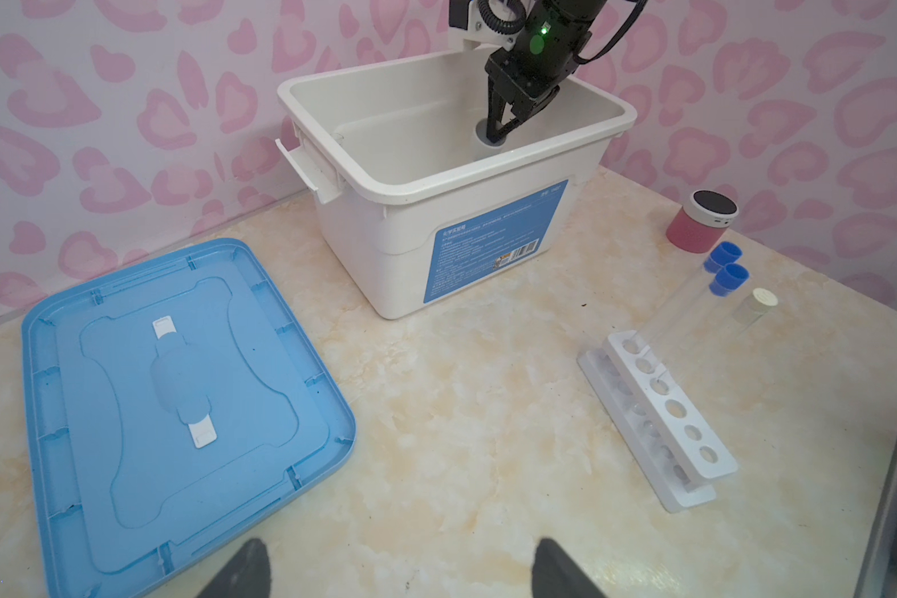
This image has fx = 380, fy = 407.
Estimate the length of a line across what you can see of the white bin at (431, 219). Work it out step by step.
True size ≈ 26.6 cm
Edge pixels: (423, 55), (517, 262)
Apparent size = √((517 - 423)² + (262 - 55)²) = 227 px
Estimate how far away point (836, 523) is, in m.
0.332
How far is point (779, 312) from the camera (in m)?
0.481
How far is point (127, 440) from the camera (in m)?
0.344
